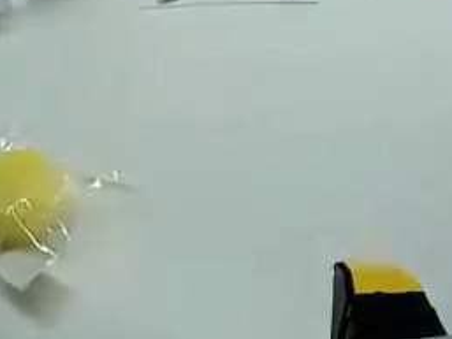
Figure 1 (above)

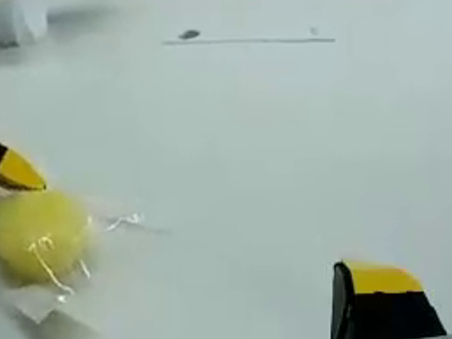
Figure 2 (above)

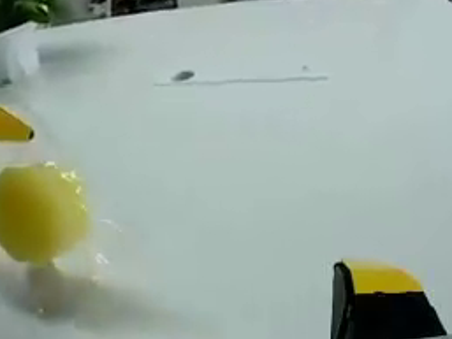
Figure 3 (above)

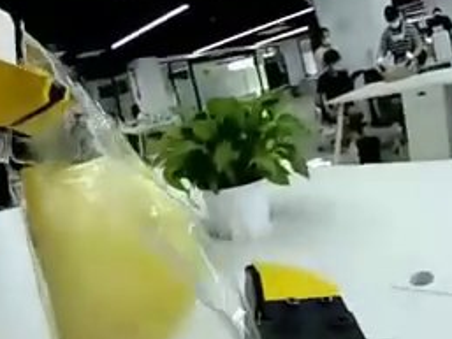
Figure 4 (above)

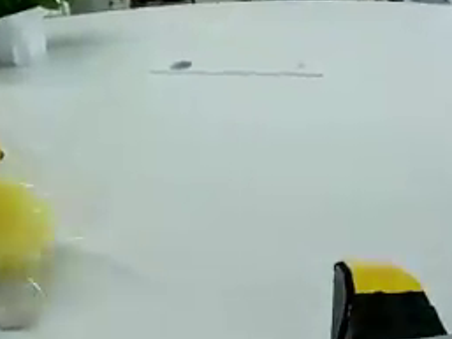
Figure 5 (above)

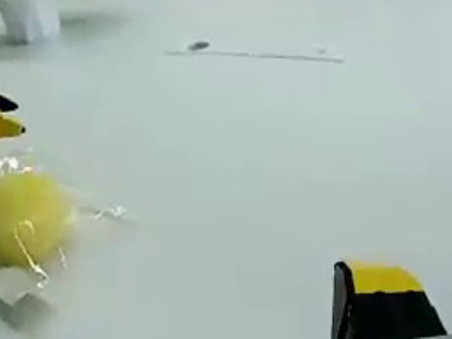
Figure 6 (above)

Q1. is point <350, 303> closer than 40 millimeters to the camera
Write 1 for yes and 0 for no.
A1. 0

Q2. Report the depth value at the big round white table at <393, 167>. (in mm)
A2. 328

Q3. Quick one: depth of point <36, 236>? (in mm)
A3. 229

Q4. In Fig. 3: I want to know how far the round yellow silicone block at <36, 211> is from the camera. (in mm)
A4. 239

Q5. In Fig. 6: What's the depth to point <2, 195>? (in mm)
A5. 250

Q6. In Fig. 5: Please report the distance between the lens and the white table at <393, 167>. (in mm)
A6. 351

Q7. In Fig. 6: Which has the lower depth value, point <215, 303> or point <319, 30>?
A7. point <215, 303>

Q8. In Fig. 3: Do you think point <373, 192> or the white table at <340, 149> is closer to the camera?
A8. point <373, 192>

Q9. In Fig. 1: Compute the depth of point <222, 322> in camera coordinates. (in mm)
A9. 202

